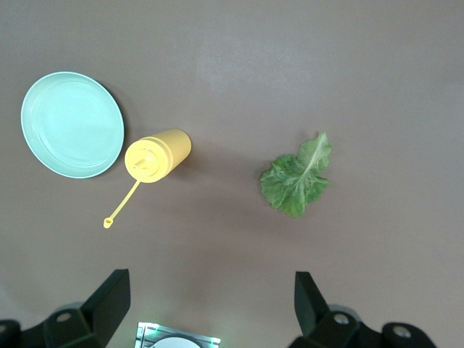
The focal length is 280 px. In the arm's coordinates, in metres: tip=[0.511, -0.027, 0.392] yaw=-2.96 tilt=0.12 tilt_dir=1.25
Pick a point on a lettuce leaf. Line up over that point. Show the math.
Lettuce leaf: at (292, 184)
Going straight down, the gripper lands at: (237, 161)
Error right in the picture ~ 0.105 m
Error up in the picture ~ -0.042 m
Picture right, in the arm's axes = (cos(yaw), sin(yaw)) = (cos(-2.96), sin(-2.96)) = (-0.984, -0.181)
Picture up, in the arm's axes = (-sin(yaw), cos(yaw)) = (0.181, -0.984)
Move = error right * picture right + error up * picture up = 0.105 * (-0.984, -0.181) + (-0.042) * (0.181, -0.984) = (-0.111, 0.022) m
New position = tip + move = (0.511, -0.027) + (-0.111, 0.022) = (0.400, -0.005) m
Distance to move = sqrt((-0.111)**2 + 0.022**2) = 0.113 m
Lined up before the move (within 0.02 m)? 0.113 >= 0.02, so no
